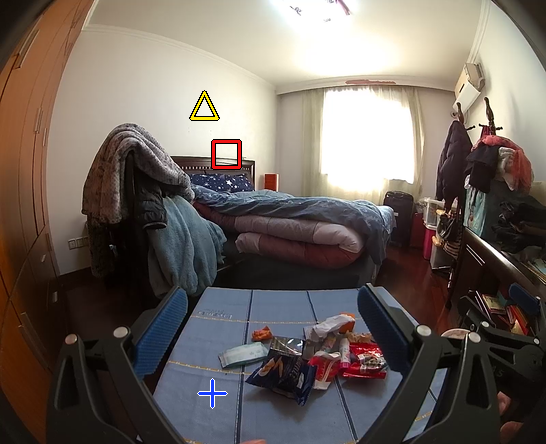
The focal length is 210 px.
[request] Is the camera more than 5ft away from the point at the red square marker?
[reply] yep
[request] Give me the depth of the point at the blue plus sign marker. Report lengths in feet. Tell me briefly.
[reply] 0.8ft from the camera.
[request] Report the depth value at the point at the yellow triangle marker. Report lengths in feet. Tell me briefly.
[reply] Depth: 7.5ft.
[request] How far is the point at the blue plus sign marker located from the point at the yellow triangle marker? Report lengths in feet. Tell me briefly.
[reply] The distance is about 9.4ft.
